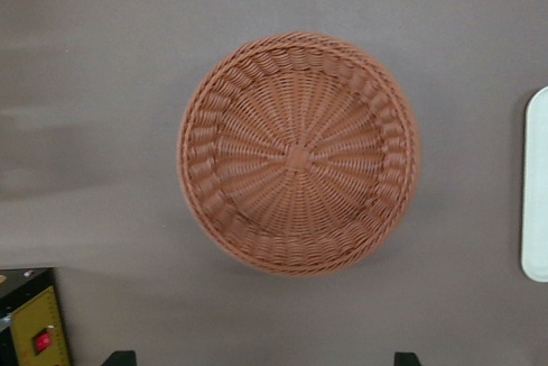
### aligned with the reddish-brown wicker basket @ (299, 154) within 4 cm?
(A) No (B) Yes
(A) No

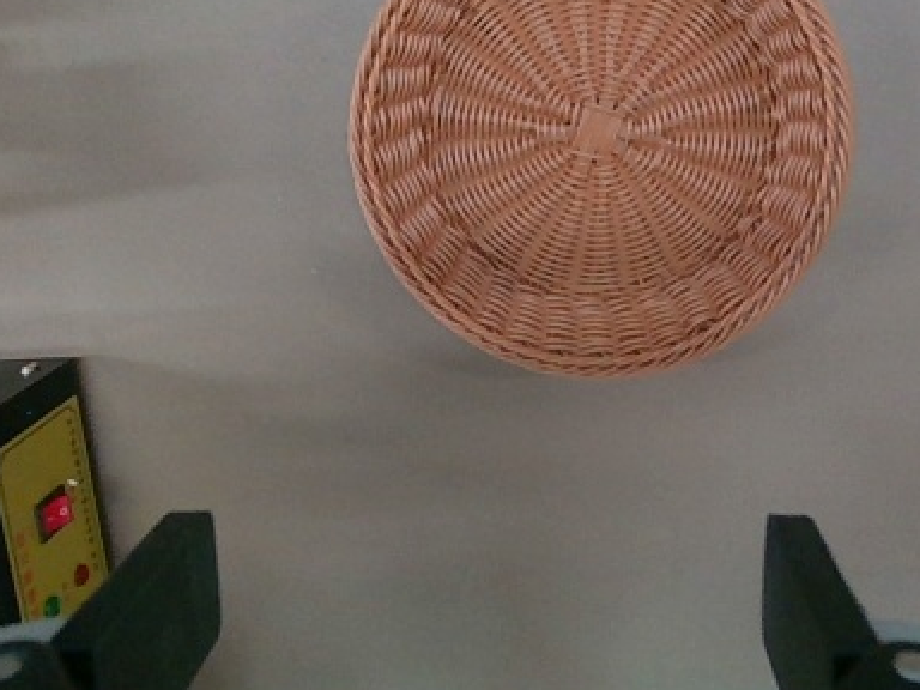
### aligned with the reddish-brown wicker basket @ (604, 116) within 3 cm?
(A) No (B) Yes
(A) No

